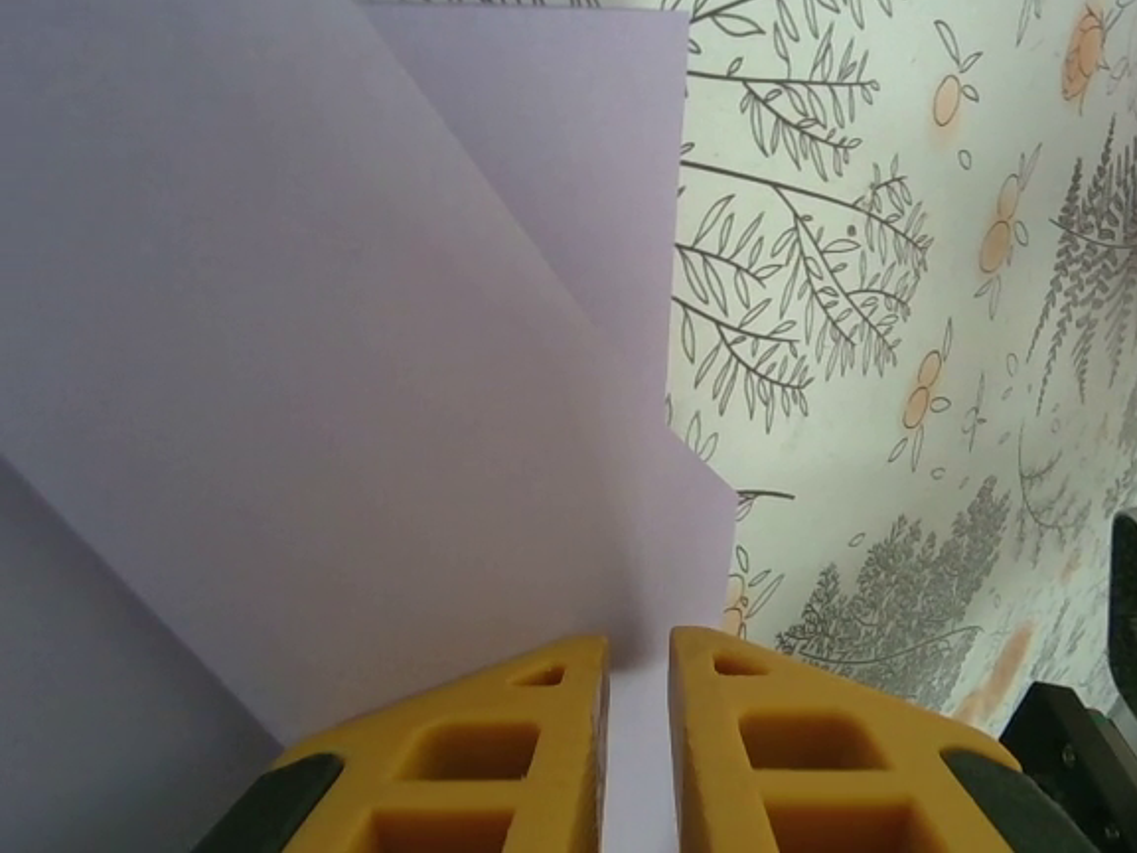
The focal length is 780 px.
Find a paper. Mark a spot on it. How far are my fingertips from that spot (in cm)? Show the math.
Where the fingertips would meet: at (639, 669), depth ≈ 9.3 cm
Paper: at (304, 387), depth ≈ 6.3 cm
Ahead = object depth − fingertip depth = 6.3 − 9.3 = -3.0 cm
Right of the fingertips ≈ -2.8 cm
Down from the fingertips ≈ -3.4 cm
Straight-line distance = √(ahead² + right² + down²) = √((-3.0)² + (-2.8)² + (-3.4)²) = 5.3 cm
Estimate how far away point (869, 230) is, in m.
0.121
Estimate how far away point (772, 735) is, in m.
0.071
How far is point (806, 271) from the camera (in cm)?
11.3
